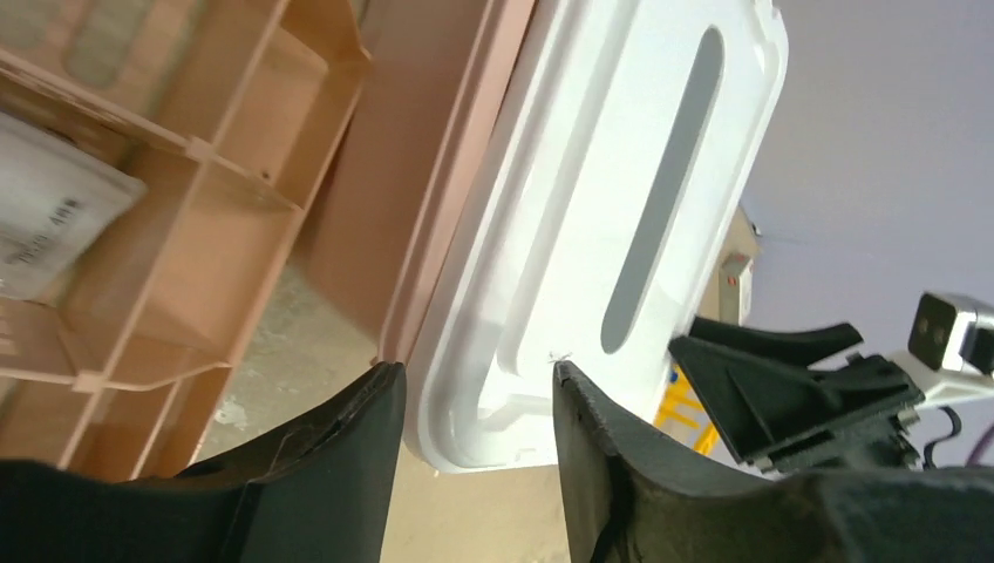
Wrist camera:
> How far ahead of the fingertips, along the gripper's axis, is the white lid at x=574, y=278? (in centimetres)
6.3 cm.
